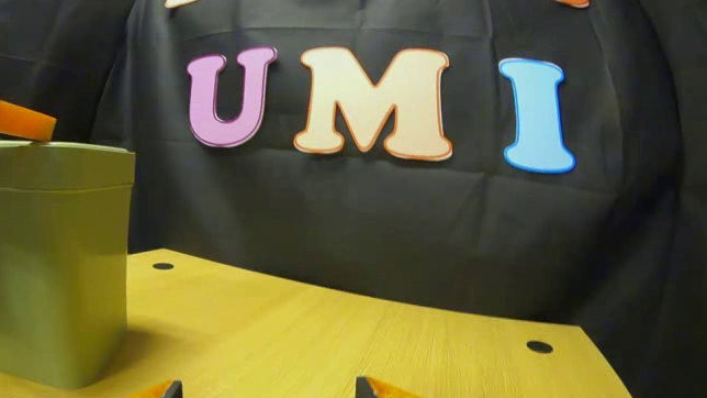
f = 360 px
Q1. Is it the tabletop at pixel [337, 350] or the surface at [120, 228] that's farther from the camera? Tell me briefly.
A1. The tabletop at pixel [337, 350] sits farther back.

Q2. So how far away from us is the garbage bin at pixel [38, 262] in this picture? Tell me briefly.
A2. It's about 8.2 inches away.

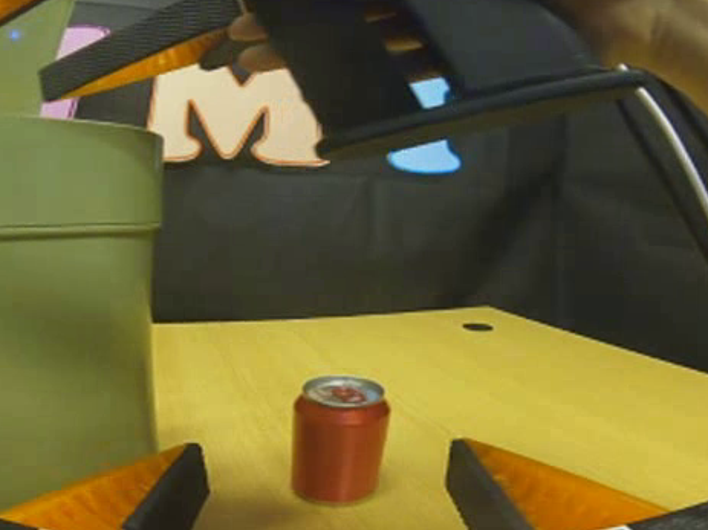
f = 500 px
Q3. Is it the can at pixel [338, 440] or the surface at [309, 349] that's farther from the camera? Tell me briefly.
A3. The surface at [309, 349] sits farther back.

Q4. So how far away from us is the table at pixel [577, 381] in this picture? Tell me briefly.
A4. It's about 24.3 inches away.

